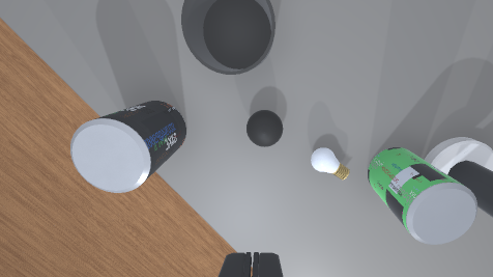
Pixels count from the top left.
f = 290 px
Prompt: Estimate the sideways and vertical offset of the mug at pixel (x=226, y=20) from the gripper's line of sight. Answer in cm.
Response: 3.9 left, 10.3 up

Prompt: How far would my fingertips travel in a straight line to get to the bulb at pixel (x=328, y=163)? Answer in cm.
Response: 25.6

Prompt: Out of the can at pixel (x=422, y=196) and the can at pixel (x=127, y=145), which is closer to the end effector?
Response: can at pixel (x=127, y=145)

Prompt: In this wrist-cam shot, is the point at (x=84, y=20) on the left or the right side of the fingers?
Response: left

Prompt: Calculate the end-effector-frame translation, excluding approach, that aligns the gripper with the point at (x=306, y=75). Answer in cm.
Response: 5.0 right, 4.7 up

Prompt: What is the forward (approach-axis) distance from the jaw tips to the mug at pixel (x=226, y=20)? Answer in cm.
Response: 26.5

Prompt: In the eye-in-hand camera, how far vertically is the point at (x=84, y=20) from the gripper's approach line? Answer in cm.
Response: 10.3 up

